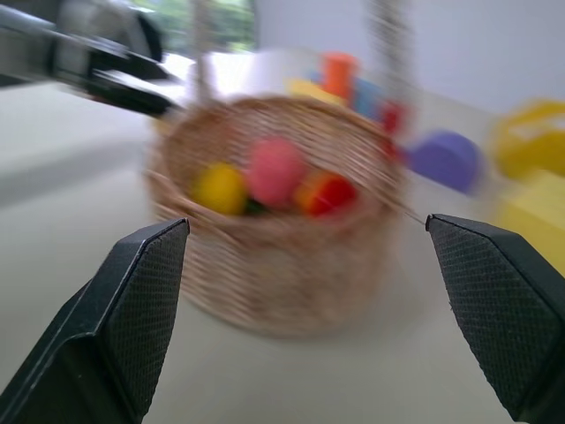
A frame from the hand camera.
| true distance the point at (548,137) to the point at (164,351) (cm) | 48.9 |
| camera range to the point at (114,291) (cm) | 6.2 |
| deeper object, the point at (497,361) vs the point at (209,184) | point at (209,184) |
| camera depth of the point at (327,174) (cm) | 31.2 |
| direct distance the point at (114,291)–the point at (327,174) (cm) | 26.6 |
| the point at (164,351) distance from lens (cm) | 7.9 |
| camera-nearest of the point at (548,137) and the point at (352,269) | point at (352,269) |
